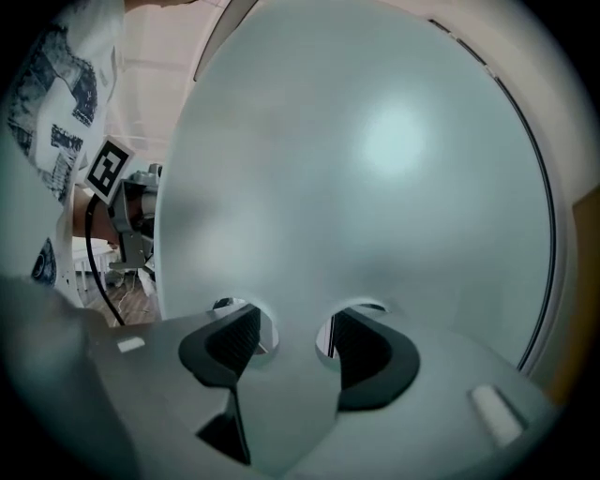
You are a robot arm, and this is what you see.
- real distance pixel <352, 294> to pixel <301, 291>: 3 cm
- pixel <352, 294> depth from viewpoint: 8 cm
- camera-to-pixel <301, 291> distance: 8 cm
